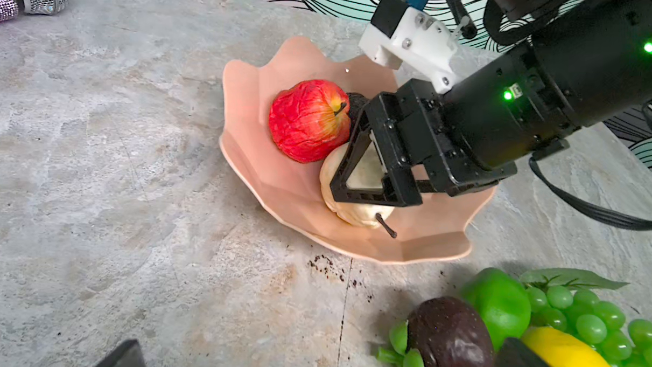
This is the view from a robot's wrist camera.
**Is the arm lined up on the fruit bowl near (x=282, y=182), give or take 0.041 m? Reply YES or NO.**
NO

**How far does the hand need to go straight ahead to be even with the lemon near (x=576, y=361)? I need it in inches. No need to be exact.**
4 in

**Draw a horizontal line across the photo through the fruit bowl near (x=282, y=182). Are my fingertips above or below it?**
below

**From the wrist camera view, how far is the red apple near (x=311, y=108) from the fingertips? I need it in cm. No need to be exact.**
22 cm

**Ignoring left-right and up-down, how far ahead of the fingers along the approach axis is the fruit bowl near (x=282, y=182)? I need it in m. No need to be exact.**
0.21 m

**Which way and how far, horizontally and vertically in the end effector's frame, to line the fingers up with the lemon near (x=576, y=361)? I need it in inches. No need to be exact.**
7 in to the right, 6 in down

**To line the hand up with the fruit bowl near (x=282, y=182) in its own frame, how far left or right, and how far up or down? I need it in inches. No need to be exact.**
1 in to the left, 3 in down

